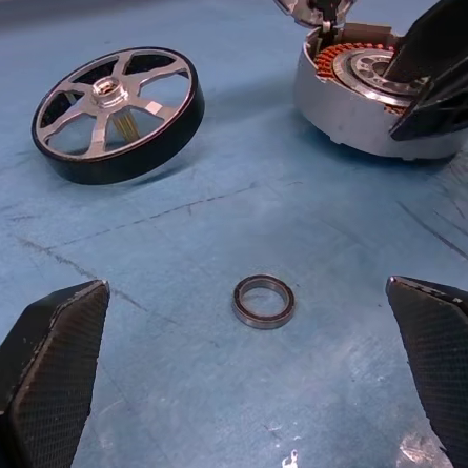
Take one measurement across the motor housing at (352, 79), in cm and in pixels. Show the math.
Physical span ≈ 8.3 cm
Endpoints: (313, 31), (417, 159)
Span in pixels = √((417 - 313)² + (159 - 31)²) = 165 px
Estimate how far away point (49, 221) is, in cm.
17.3
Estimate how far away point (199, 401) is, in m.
0.115
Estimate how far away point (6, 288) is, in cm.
14.6
